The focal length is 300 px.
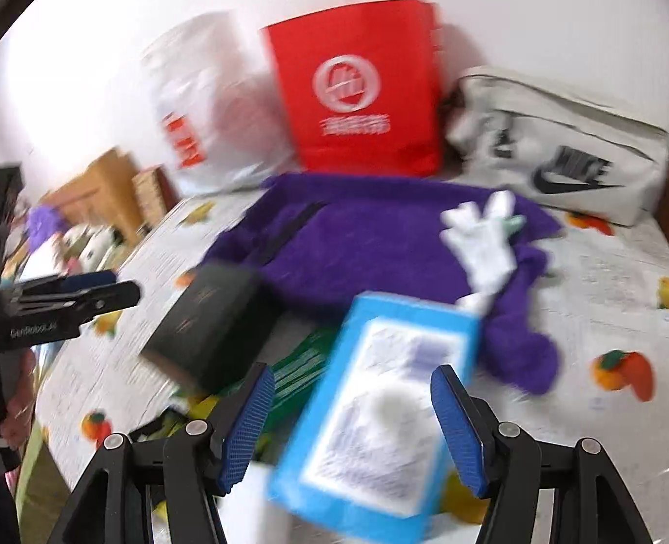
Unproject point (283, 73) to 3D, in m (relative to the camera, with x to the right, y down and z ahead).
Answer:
(-0.080, -0.299, 0.377)

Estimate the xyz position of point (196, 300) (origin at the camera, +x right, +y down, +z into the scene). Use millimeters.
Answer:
(-124, 23, 248)

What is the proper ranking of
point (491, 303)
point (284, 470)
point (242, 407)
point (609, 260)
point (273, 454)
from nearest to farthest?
point (242, 407) → point (284, 470) → point (273, 454) → point (491, 303) → point (609, 260)

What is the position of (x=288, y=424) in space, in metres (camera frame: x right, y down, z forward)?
(-0.038, 0.120, 0.216)

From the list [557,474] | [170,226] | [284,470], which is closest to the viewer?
[557,474]

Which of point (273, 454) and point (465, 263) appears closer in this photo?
point (273, 454)

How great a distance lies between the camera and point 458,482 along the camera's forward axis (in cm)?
15.5

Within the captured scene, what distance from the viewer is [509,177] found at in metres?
0.340

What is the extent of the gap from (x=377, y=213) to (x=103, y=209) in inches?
44.75

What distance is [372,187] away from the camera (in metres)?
0.389

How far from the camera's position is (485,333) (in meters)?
0.195

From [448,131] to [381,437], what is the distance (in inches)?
16.01

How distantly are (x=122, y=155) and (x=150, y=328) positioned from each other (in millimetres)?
810

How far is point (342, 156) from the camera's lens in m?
0.450

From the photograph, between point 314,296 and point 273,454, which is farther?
point 314,296

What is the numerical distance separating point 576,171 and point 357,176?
300 millimetres

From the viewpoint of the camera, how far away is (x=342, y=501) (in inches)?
4.79

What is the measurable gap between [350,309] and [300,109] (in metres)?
0.338

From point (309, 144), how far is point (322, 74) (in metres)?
0.126

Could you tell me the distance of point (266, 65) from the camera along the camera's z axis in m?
0.478

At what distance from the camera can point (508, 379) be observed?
0.198 meters

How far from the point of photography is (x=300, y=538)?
0.147 metres

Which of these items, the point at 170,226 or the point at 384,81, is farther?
the point at 170,226
